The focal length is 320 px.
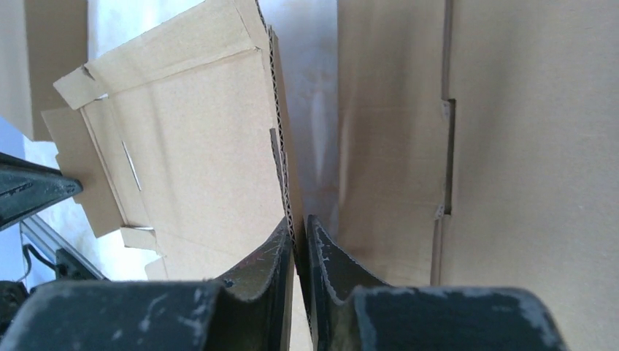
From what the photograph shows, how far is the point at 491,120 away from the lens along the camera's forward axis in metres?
0.14

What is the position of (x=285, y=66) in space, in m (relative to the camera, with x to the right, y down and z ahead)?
(-0.018, -0.083, 0.238)

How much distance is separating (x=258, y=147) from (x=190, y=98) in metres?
0.06

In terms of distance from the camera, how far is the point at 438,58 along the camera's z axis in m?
0.15

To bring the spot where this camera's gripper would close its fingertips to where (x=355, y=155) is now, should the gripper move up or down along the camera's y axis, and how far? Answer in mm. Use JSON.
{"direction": "up", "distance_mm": 33}

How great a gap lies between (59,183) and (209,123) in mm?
173

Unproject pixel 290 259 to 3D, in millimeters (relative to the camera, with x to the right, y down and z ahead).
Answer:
(-6, 25, 98)

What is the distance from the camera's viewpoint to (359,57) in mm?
205

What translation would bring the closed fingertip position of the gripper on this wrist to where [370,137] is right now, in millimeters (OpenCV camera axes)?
(38, -43, 27)

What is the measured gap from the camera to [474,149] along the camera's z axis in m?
0.15

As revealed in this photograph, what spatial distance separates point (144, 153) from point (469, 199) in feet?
0.82

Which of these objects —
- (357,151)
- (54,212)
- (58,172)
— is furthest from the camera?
(54,212)

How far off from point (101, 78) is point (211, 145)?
0.409ft

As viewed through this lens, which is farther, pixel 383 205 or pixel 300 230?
pixel 383 205

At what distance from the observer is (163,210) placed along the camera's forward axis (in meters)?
0.28

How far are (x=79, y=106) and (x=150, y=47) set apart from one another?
0.13 meters

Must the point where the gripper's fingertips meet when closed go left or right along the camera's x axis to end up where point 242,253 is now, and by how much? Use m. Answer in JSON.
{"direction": "left", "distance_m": 0.046}

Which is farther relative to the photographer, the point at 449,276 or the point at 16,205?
the point at 16,205

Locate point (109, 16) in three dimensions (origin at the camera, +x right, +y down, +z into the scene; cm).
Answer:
(-23.2, -18.7, 36.2)

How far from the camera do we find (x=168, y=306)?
0.104ft

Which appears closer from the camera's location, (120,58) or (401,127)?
(401,127)

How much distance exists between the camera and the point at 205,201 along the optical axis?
241 millimetres

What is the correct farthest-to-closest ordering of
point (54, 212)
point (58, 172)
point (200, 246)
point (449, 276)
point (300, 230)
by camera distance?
point (54, 212)
point (58, 172)
point (200, 246)
point (449, 276)
point (300, 230)

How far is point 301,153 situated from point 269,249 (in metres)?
0.15

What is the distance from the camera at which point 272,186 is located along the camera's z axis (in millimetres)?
200

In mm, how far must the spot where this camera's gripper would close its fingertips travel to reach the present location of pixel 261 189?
64

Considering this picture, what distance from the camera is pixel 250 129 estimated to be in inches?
7.73
